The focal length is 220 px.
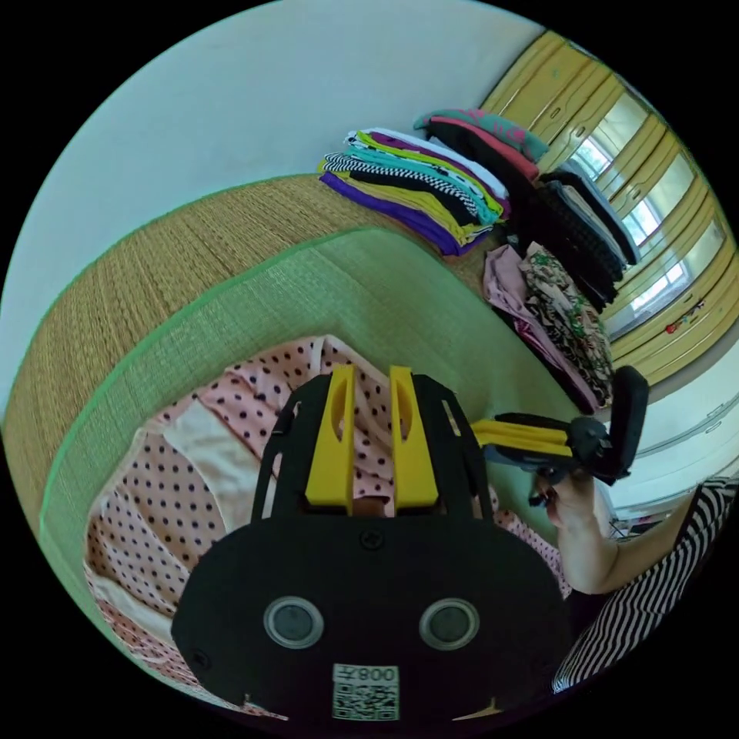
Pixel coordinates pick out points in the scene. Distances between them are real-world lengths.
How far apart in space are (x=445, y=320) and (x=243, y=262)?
0.331m

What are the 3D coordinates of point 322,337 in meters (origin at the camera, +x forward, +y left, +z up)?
(0.249, 0.059, 0.045)

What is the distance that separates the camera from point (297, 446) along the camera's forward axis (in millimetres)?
77

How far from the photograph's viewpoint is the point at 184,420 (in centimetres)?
15.1

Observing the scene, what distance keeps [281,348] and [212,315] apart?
4.21 inches

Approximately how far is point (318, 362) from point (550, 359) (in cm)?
51.8

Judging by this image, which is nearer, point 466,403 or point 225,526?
point 225,526

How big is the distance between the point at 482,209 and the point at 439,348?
0.299 meters

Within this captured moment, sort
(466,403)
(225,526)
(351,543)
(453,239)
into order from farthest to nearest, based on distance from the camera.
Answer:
(453,239), (466,403), (225,526), (351,543)

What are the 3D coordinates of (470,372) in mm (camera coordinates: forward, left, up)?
(321, -154, 4)

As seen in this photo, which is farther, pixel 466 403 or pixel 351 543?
pixel 466 403

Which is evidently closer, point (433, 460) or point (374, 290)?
point (433, 460)

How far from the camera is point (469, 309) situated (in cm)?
38.9

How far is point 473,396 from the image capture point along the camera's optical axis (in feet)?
0.998

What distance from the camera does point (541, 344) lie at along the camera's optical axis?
0.409 metres

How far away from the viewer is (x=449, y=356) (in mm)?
317

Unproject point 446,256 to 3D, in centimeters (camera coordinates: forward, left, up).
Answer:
(41.8, -16.2, 26.0)

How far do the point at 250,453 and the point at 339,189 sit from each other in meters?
0.578

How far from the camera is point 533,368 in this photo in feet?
1.312

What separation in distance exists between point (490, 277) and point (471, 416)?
1.251 feet

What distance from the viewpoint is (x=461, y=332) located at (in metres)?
0.351

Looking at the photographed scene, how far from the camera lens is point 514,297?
1.311ft

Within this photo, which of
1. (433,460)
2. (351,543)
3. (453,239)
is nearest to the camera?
(351,543)
